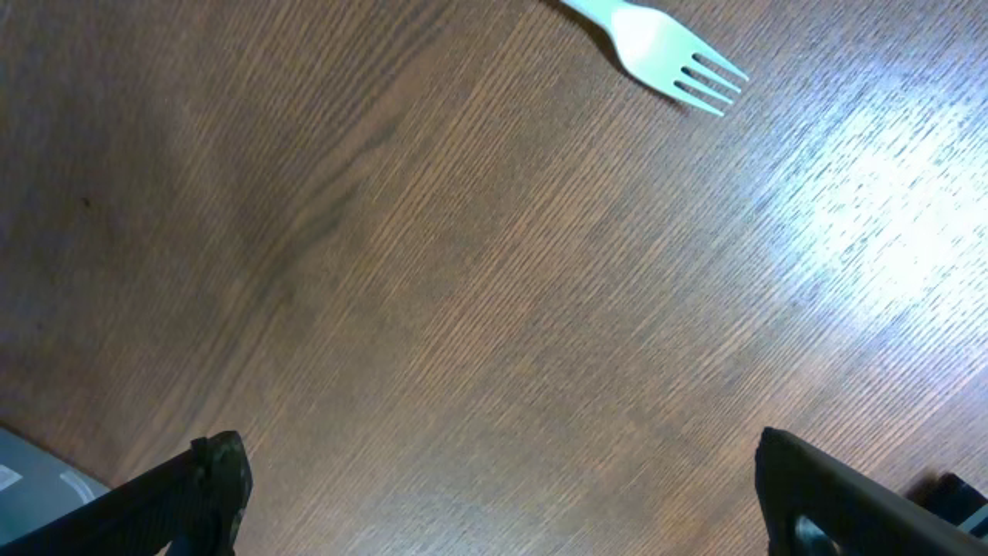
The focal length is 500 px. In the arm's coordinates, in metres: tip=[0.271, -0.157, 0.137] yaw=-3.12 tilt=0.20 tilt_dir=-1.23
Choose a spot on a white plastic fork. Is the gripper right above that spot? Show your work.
White plastic fork: at (659, 48)
Where the gripper would land: (511, 276)
Error right in the image ≈ 0.059 m
Error up in the image ≈ 0.099 m
Image right, in the arm's axes = (cos(yaw), sin(yaw)) = (cos(-3.12), sin(-3.12)) = (-1.000, -0.022)
Image up, in the arm's axes = (-sin(yaw), cos(yaw)) = (0.022, -1.000)
Move = error right × image right + error up × image up = 0.059 × (-1.000, -0.022) + 0.099 × (0.022, -1.000) = (-0.057, -0.100) m
Goal = tip + move = (0.271, -0.157) + (-0.057, -0.100) = (0.214, -0.257) m
Length of the move = √((-0.057)² + (-0.100)²) = 0.115 m
Lined up (within 0.02 m)? 0.115 ≥ 0.02, so no
